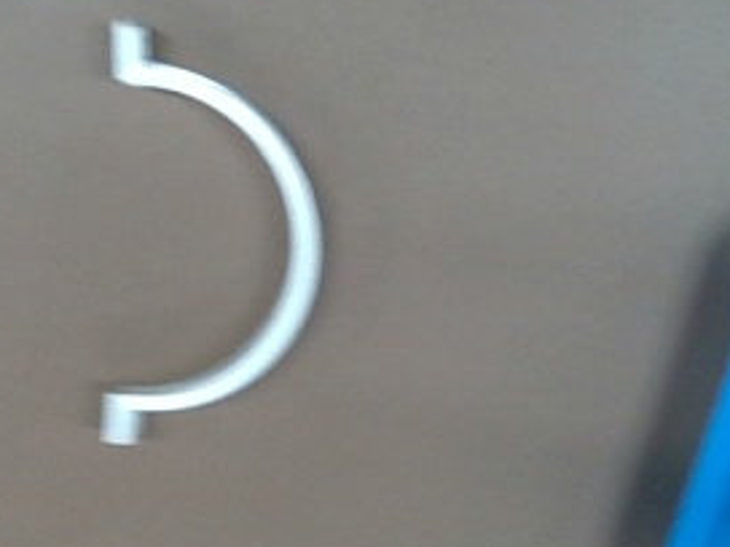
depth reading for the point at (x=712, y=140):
19.7 in
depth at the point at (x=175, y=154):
19.1 in
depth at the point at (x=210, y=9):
18.6 in
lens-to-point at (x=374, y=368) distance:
20.3 in
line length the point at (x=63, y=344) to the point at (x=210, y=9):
7.0 in
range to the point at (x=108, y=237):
19.4 in
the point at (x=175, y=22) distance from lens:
18.6 in
